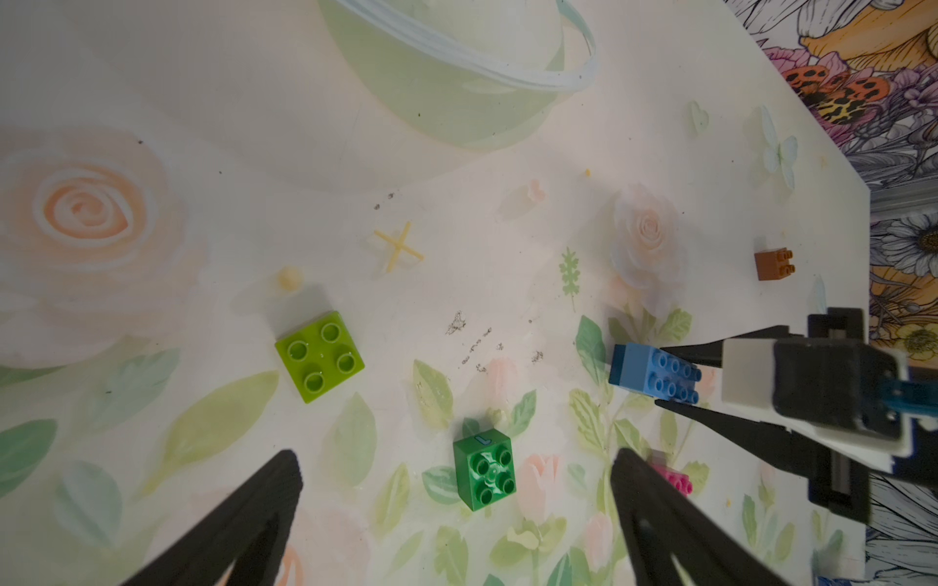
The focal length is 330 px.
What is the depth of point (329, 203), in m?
0.188
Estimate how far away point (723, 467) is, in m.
0.340
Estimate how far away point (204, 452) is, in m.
0.155
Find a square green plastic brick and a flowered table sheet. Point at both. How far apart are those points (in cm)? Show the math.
Square green plastic brick: at (320, 357), depth ≈ 16.2 cm
Flowered table sheet: at (193, 172), depth ≈ 16.1 cm
Offset in the image plane ≈ 10.5 cm
Depth offset = 16.2 − 16.1 = 0.1 cm
Total distance = √(offset in the image plane² + depth offset²) = √(10.5² + 0.1²) = 10.5 cm
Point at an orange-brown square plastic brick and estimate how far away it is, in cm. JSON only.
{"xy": [773, 267], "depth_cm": 38.7}
